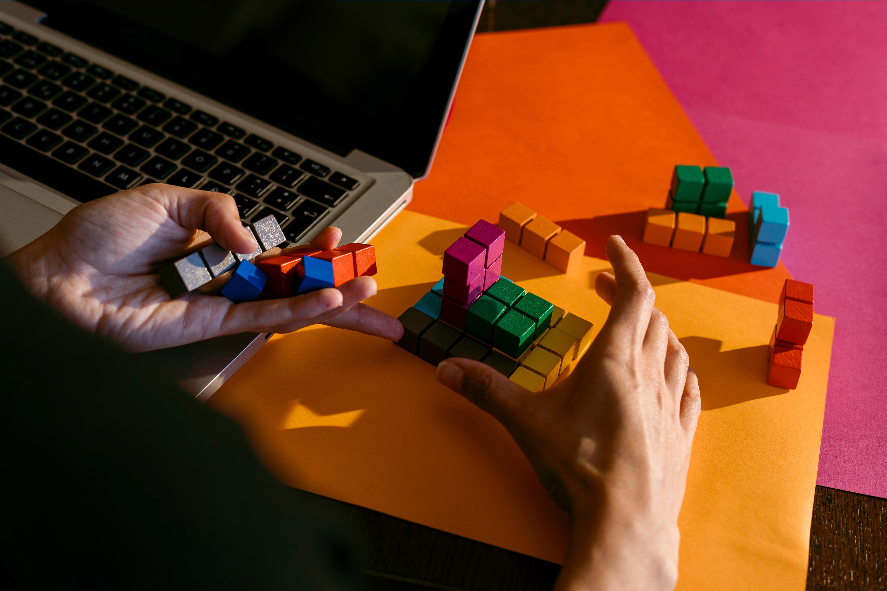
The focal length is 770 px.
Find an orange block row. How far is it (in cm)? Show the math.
Position in the image: (689, 231)
Endpoints: (646, 225), (733, 239)
Size in pixels = √((733 - 646)² + (239 - 225)²) = 88 px
Real size ≈ 5.3 cm
Depth = focal length · real size / size in pixels = 770 · 5.3 / 88 = 46.4 cm
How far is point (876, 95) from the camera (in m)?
0.647
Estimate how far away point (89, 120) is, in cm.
46.5
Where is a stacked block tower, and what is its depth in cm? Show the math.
Position in the image: (492, 317)
Endpoints: (432, 287), (574, 360)
Size in pixels = √((574 - 432)² + (360 - 287)²) = 160 px
Real size ≈ 8.0 cm
Depth = focal length · real size / size in pixels = 770 · 8.0 / 160 = 38.5 cm
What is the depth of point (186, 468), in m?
0.223
